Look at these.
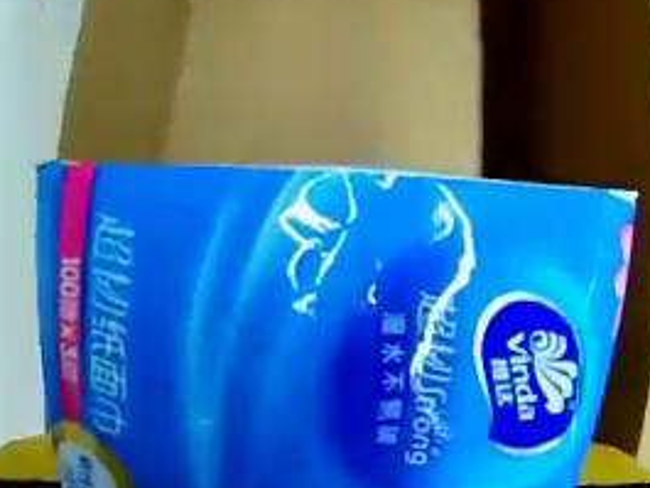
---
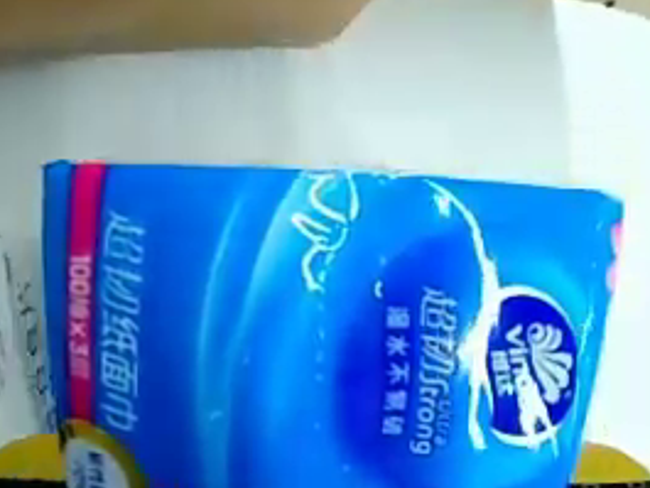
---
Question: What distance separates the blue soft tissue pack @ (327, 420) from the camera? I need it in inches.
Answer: 2.4

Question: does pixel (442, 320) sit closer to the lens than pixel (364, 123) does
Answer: Yep.

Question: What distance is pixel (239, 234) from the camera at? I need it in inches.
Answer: 2.4

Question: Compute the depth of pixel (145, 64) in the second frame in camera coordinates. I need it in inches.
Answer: 7.5

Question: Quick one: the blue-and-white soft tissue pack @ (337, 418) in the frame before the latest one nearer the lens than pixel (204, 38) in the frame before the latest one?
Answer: Yep.

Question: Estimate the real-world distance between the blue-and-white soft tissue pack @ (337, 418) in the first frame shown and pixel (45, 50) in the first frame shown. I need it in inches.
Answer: 8.4

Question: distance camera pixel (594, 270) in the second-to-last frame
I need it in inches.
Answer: 2.5

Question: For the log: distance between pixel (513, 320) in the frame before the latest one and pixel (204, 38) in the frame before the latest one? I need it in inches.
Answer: 7.0

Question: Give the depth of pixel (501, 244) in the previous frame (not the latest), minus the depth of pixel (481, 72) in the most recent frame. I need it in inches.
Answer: -6.9

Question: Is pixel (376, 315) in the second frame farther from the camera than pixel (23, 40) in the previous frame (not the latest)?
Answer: Nope.

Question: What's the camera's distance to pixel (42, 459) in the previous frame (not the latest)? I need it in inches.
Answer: 3.2

